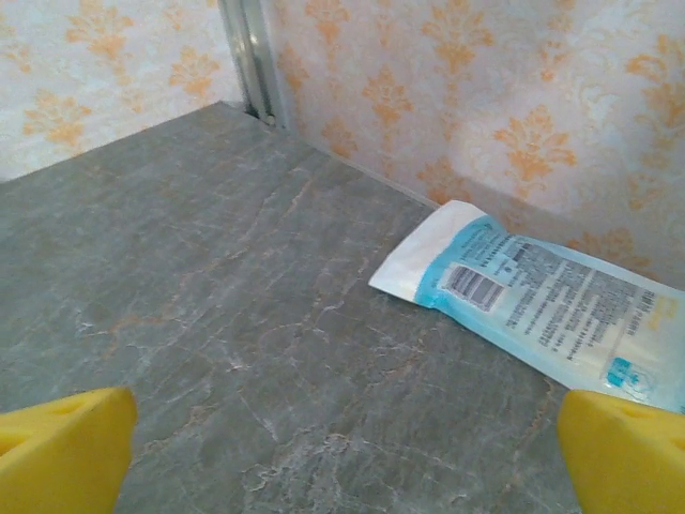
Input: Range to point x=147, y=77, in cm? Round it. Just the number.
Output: 43
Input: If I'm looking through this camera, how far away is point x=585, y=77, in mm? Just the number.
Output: 231
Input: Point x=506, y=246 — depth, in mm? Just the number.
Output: 239
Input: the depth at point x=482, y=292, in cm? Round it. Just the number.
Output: 22
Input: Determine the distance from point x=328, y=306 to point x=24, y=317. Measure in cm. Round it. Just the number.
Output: 19
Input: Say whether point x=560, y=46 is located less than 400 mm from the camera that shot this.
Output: yes
